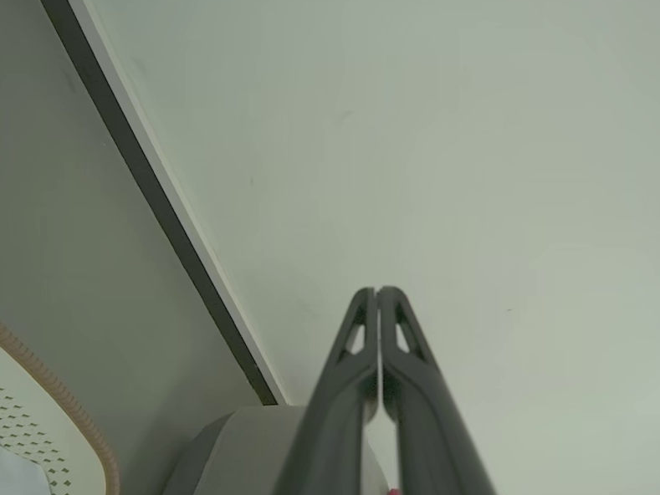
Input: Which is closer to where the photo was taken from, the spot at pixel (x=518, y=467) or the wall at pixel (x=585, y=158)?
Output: That's the wall at pixel (x=585, y=158).
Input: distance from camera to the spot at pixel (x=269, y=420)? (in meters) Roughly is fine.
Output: Somewhere near 0.67 meters.
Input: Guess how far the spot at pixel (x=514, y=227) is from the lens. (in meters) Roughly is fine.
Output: About 0.66 meters.
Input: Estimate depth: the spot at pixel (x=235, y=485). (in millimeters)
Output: Somewhere near 585 millimeters.
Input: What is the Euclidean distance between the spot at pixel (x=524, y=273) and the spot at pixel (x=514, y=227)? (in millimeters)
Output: It's about 97 millimeters.
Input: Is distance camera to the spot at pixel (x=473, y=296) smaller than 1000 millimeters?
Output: Yes
